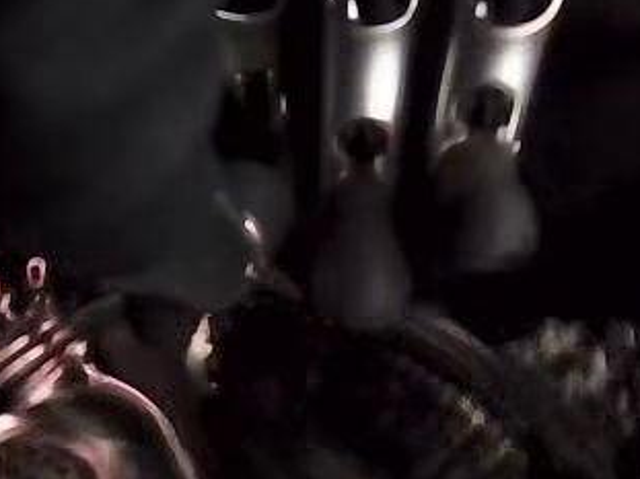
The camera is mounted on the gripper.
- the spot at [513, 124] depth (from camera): 10.4 centimetres
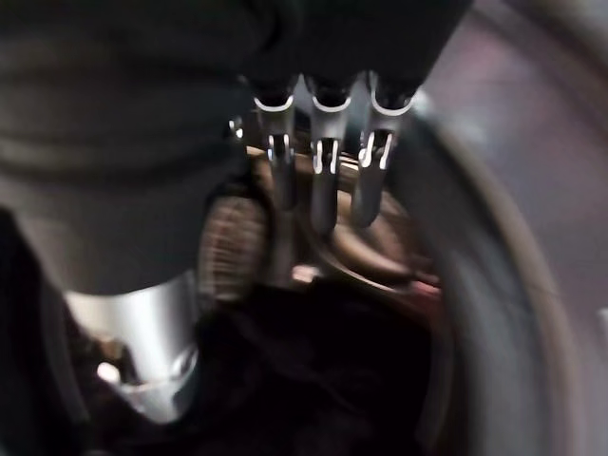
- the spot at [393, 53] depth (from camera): 6.2 centimetres
